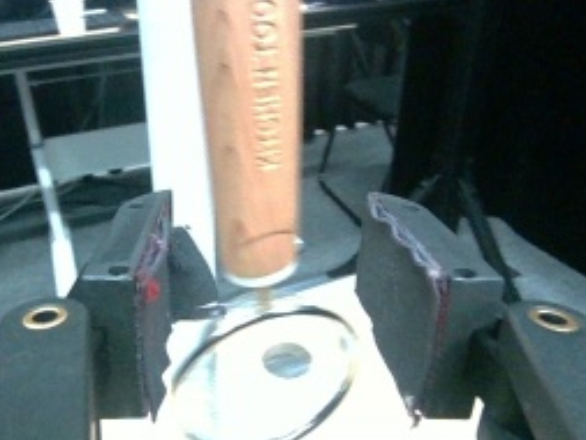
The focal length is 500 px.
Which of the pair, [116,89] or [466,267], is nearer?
[466,267]

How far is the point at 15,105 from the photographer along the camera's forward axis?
170.3cm

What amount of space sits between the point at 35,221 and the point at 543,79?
5.450 feet

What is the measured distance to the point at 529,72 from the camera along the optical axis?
4.754 ft

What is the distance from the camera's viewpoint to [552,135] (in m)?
1.465

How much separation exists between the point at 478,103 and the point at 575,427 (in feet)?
4.837

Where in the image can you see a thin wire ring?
(265, 378)

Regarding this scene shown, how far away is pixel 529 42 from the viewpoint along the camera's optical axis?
141.8 cm

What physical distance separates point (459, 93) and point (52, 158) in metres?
1.179

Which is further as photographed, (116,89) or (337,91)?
(337,91)

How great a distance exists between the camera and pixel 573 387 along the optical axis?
0.207ft

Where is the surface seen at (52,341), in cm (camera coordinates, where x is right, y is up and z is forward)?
(-3.1, -1.6, 6.1)

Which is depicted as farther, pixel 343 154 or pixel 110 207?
pixel 343 154

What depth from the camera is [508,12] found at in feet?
4.699

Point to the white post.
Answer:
(167, 79)

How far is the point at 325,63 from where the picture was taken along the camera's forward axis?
2.235 metres

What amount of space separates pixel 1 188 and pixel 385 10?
1519 millimetres

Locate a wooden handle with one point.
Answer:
(248, 103)

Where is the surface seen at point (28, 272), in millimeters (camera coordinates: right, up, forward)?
(-830, -164, 1482)

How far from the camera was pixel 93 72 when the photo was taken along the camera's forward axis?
5.243 feet
